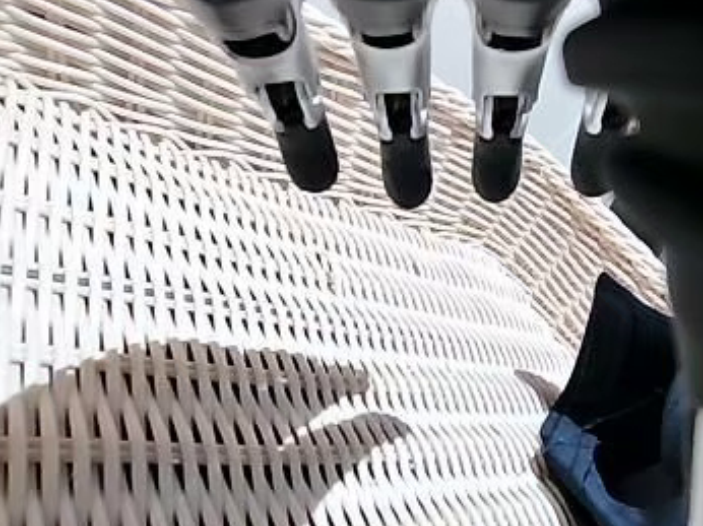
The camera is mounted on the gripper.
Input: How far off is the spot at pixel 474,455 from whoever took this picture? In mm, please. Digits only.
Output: 206
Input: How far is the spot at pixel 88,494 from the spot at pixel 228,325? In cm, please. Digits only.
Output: 7.2
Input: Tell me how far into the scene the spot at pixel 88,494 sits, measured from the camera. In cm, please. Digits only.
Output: 13.0
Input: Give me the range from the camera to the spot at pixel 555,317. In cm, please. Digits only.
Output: 32.0
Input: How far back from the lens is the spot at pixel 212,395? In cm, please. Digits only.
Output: 17.0
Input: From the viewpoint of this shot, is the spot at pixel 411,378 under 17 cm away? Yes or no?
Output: no
